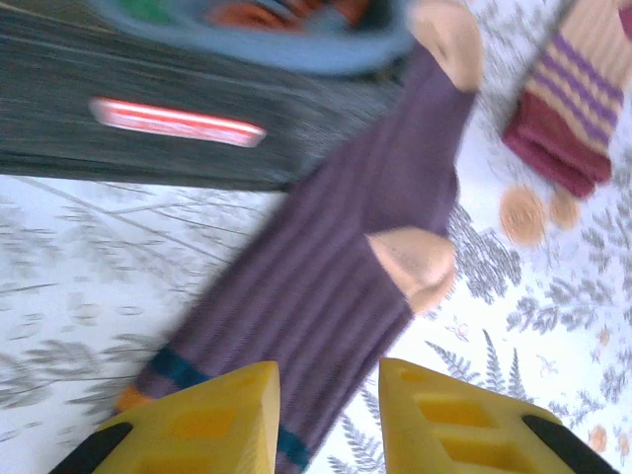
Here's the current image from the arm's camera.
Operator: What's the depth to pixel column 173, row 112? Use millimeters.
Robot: Roughly 116 millimeters from the viewpoint.
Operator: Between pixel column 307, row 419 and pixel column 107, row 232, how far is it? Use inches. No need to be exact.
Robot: I get 5 inches.
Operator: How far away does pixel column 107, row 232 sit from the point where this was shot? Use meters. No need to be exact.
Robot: Pixel column 107, row 232 sits about 0.17 meters away.
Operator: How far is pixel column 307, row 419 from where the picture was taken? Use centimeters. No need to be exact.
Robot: It's roughly 18 centimeters from the lens.
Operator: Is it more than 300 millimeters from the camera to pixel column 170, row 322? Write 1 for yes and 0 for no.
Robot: 0
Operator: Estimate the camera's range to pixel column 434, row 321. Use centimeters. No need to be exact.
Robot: 23 centimeters or so.
